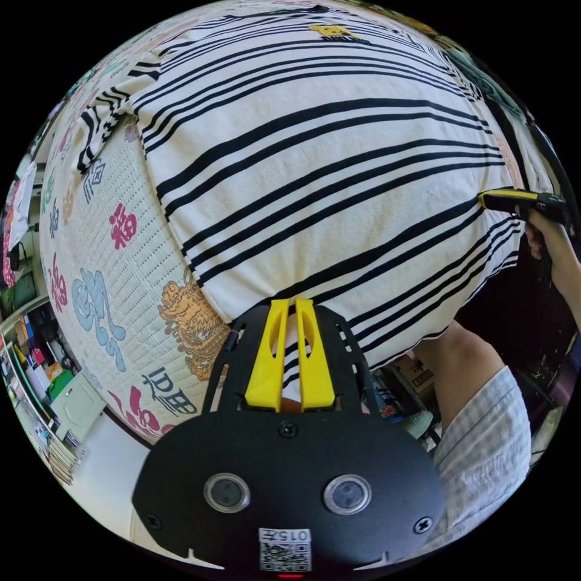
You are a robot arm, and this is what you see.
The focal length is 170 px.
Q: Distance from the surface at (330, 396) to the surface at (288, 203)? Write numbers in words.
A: Fourteen centimetres
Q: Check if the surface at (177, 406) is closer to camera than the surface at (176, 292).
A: No
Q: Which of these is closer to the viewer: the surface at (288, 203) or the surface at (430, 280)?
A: The surface at (288, 203)
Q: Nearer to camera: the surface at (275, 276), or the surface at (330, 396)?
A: The surface at (330, 396)
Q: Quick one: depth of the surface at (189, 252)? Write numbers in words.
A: Fourteen centimetres
